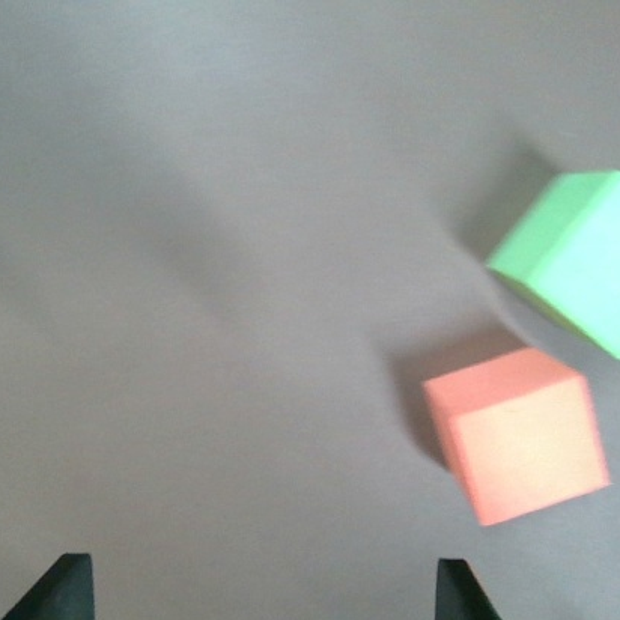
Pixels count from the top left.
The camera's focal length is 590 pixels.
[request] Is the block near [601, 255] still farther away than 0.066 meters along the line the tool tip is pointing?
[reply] Yes
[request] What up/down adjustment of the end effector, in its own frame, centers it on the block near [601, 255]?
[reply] 0.103 meters up
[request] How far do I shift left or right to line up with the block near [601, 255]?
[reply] 0.139 meters right
